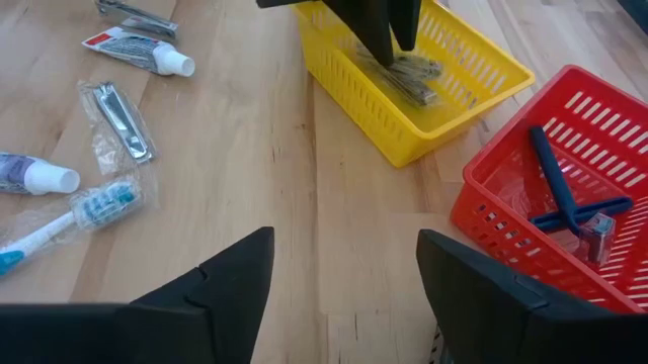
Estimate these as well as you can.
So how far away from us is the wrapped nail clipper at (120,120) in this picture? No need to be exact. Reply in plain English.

From where the picture was taken, the wrapped nail clipper at (120,120) is about 24 centimeters away.

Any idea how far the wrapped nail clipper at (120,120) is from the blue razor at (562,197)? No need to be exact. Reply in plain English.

Measured point to point, the wrapped nail clipper at (120,120) and the blue razor at (562,197) are 31 centimeters apart.

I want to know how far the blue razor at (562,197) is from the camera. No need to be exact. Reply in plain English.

The camera sees the blue razor at (562,197) at a depth of 22 centimeters.

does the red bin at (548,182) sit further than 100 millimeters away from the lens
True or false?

true

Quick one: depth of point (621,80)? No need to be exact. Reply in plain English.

In this image, the depth of point (621,80) is roughly 32 centimeters.

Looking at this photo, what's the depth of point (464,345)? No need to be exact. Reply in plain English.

Relative to the camera, point (464,345) sits at a depth of 8 centimeters.

